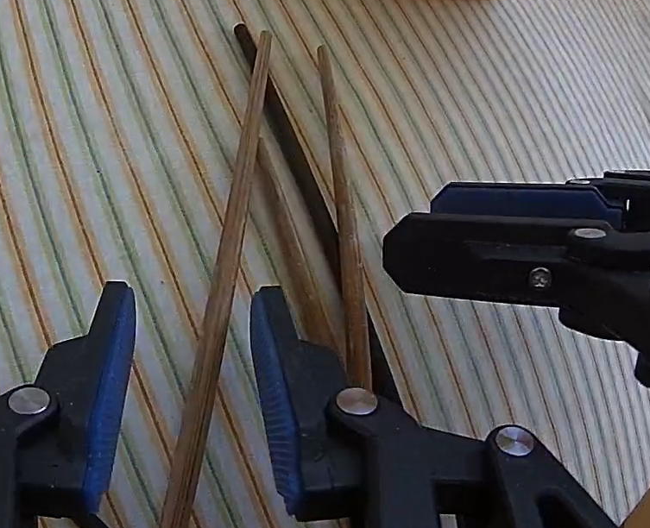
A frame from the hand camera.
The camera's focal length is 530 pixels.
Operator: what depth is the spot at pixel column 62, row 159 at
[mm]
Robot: 128 millimetres
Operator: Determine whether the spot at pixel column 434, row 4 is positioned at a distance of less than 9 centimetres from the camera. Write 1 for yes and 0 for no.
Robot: 0
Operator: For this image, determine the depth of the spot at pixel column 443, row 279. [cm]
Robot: 12.2 centimetres
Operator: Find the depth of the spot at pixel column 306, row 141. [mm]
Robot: 164 millimetres
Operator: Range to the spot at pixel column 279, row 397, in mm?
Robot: 87 millimetres
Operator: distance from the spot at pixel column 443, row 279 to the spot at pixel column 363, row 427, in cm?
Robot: 5.3 centimetres
